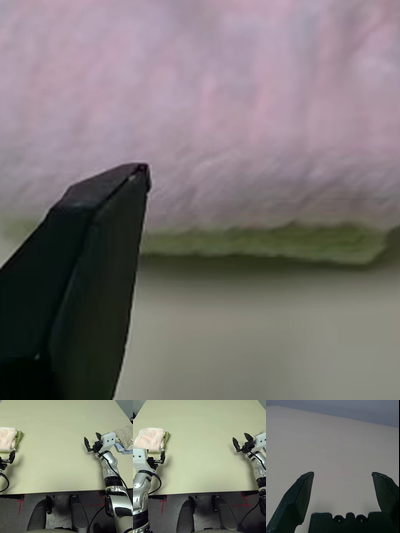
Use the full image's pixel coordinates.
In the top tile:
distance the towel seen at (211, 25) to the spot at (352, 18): 1.4 inches
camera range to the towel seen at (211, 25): 6.8 inches
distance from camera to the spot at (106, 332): 4.0 inches
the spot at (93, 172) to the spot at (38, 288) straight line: 3.1 inches
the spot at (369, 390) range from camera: 7.0 inches
